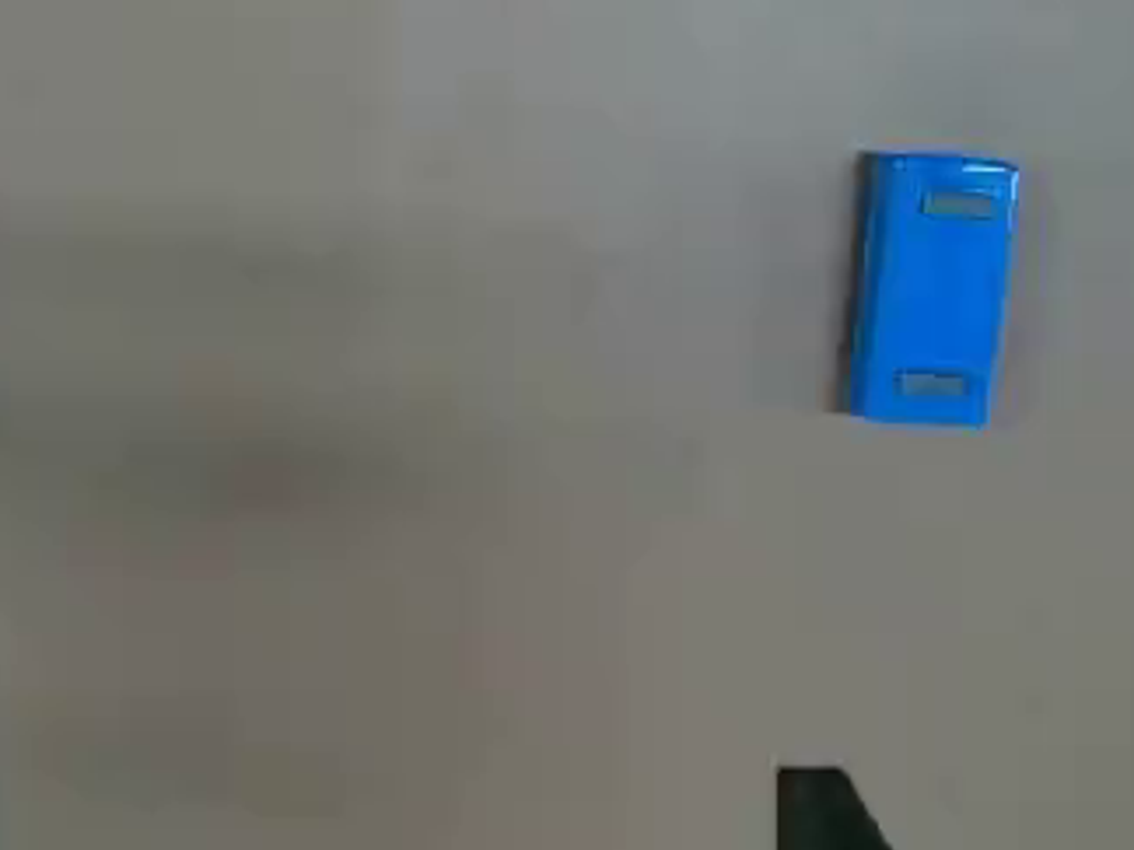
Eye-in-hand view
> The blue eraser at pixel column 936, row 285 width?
6.1 cm.
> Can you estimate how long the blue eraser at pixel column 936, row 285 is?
11.1 cm.
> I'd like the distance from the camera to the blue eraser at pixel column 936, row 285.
53.8 cm.
